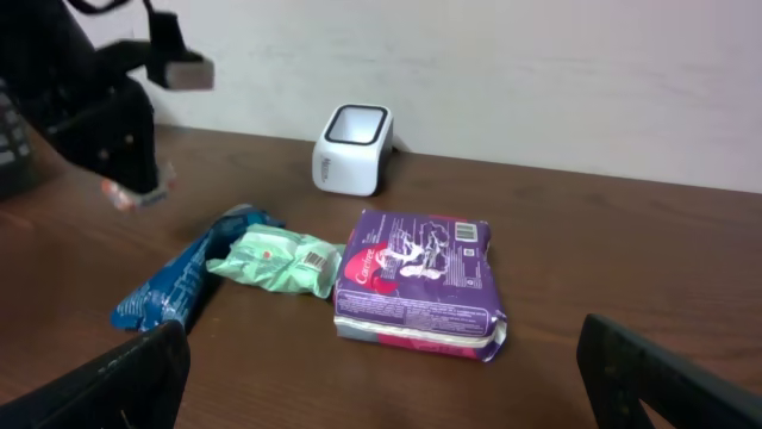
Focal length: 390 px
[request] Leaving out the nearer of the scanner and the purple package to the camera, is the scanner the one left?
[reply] yes
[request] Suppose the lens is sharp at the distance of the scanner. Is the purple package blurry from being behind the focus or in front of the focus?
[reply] in front of the focus
